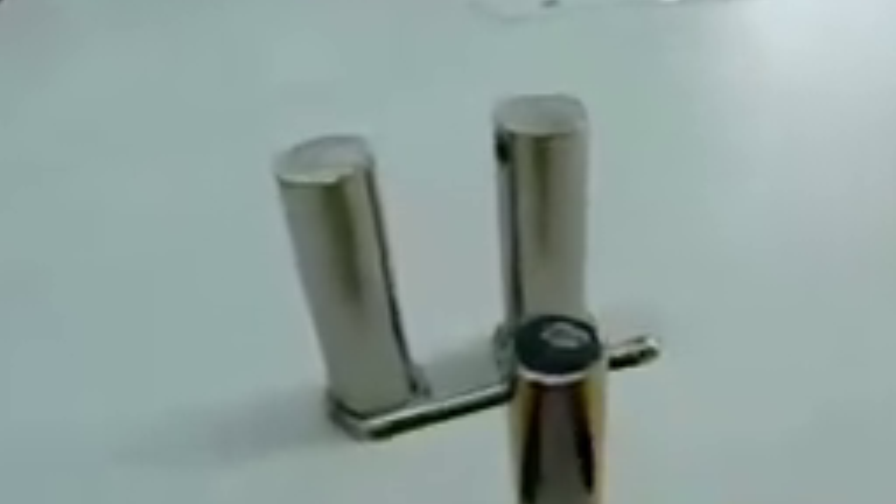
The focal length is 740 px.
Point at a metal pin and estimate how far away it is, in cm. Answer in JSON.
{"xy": [330, 180], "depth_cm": 13.1}
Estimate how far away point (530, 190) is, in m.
0.151
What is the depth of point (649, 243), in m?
0.224
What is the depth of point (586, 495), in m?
0.104
